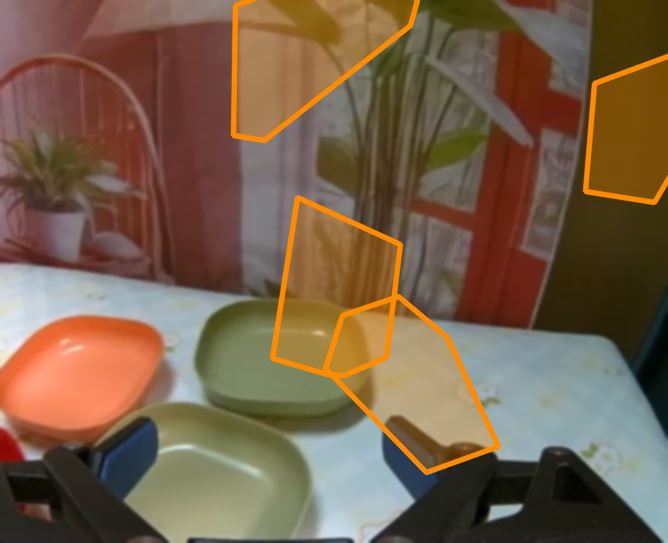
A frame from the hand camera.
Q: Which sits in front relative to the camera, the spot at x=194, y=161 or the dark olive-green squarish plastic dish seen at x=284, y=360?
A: dark olive-green squarish plastic dish seen at x=284, y=360
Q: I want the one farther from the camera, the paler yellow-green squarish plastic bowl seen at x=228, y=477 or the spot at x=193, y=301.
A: spot at x=193, y=301
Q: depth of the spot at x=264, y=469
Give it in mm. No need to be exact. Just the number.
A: 266
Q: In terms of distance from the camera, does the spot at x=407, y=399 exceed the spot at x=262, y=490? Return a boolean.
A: True
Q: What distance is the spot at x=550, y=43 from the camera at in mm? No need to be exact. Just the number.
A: 384
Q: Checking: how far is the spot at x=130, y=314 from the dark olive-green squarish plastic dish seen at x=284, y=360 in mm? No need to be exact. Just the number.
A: 190
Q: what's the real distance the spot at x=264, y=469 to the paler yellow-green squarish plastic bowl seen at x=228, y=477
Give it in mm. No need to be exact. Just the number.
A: 26
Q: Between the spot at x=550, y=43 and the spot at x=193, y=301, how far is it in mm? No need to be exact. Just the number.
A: 522
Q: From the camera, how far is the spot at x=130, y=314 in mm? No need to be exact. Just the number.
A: 431
